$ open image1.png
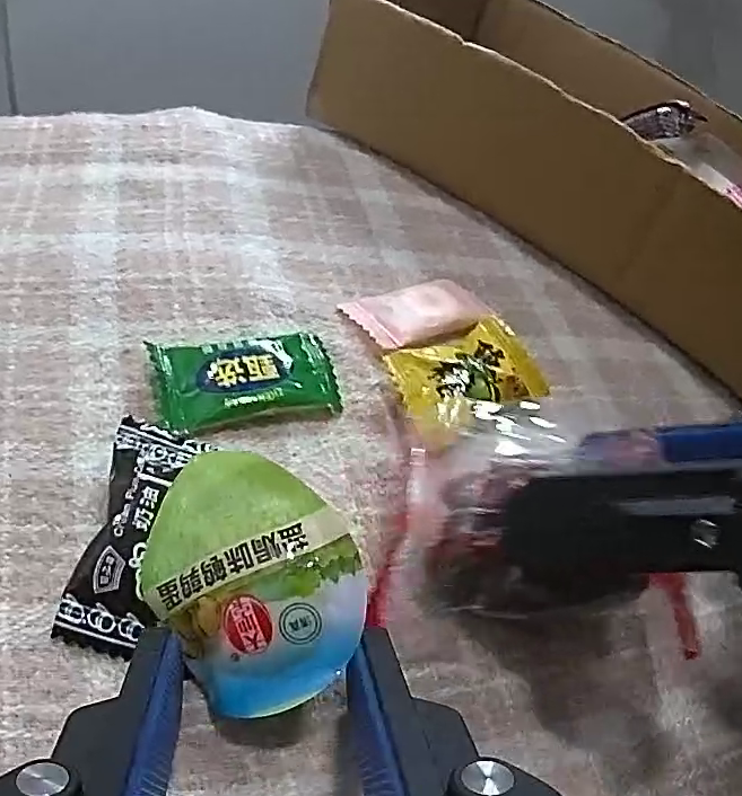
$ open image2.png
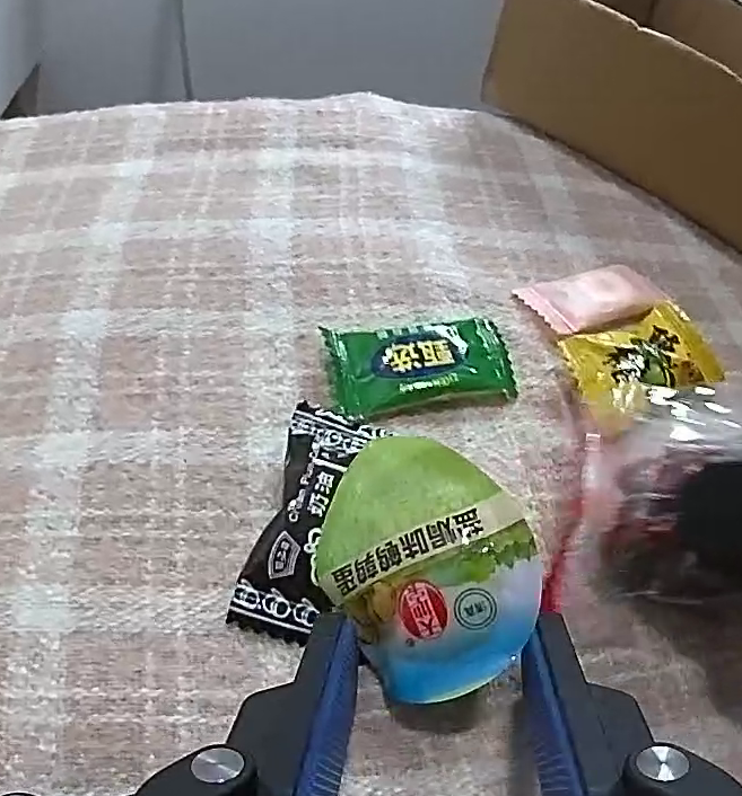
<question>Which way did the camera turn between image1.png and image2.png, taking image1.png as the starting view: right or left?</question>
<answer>Left.</answer>
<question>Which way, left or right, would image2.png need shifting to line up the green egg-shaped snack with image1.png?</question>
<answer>Left.</answer>
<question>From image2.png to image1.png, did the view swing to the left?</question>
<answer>No.</answer>
